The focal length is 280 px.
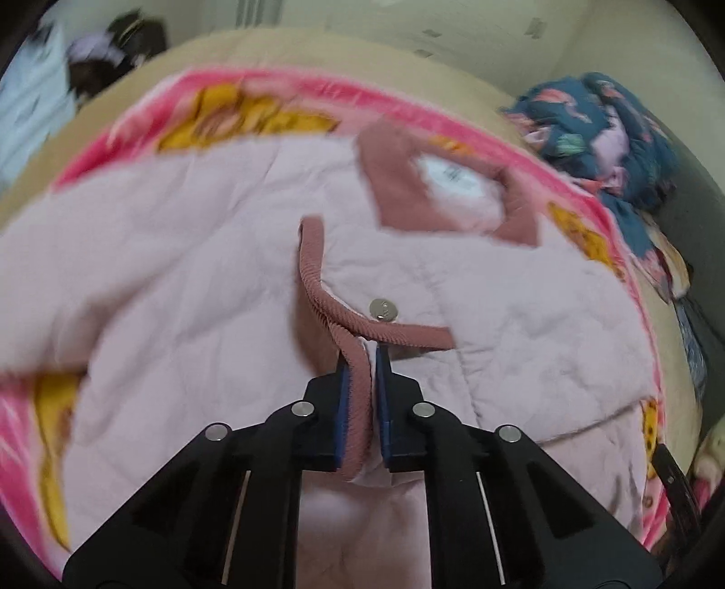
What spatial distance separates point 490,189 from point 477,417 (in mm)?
290

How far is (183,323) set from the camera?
13.1 centimetres

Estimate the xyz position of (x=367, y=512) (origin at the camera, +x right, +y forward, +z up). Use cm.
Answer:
(0.3, 11.4, -11.9)

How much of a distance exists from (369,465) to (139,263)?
0.547 feet

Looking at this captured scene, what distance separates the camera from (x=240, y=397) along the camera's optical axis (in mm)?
127

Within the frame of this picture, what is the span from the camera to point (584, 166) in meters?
0.55

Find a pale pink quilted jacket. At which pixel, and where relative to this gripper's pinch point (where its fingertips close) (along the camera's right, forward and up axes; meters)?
[190, 254], offset (-0.108, 0.021, 0.057)

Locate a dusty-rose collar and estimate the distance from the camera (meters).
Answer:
[399,181], 0.238 meters

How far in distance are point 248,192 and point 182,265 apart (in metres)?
0.08

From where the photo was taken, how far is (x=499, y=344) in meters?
0.14

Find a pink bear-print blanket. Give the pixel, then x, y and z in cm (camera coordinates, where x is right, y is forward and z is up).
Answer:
[254, 95], at (-15.4, 30.6, 27.5)

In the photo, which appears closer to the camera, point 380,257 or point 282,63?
point 380,257

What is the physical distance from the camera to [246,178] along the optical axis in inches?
7.71

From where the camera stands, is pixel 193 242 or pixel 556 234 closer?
pixel 193 242

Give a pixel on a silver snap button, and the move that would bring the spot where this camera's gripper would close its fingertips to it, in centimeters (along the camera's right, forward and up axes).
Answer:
[383,311], offset (1.0, 0.3, 2.4)

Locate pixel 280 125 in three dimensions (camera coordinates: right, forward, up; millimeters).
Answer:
(-102, 294, 203)

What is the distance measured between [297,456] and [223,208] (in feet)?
0.57

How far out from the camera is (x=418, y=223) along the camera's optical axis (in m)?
0.23

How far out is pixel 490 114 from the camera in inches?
27.36

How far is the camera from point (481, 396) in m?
0.13

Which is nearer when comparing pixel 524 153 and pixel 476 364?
pixel 476 364
